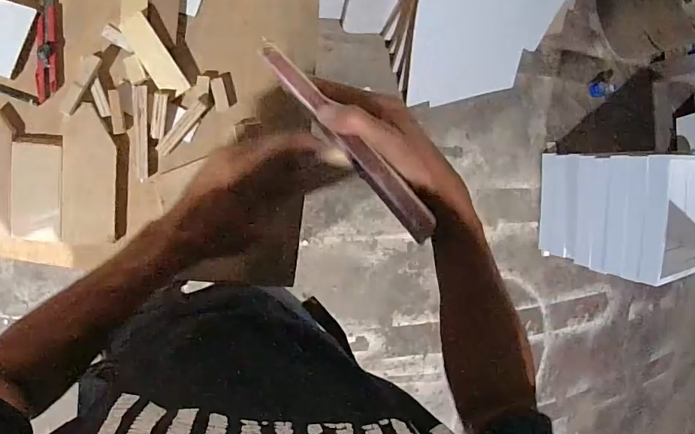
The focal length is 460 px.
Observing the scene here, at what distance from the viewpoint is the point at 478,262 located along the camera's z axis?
0.39 m

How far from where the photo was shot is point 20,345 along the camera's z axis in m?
0.29

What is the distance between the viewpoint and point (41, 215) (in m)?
0.52

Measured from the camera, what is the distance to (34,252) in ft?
1.76

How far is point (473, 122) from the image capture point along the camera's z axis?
162.4 cm

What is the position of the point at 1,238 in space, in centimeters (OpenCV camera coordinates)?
(-46.8, 4.5, 50.9)

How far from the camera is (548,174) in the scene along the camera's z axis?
5.429 feet

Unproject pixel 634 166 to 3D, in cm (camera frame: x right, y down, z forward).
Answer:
(90.2, -11.1, 122.4)

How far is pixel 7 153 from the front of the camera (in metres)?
0.49

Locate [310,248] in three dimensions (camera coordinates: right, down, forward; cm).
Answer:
(-12.0, 10.2, 151.5)

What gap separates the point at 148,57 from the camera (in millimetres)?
544

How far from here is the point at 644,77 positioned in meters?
1.90
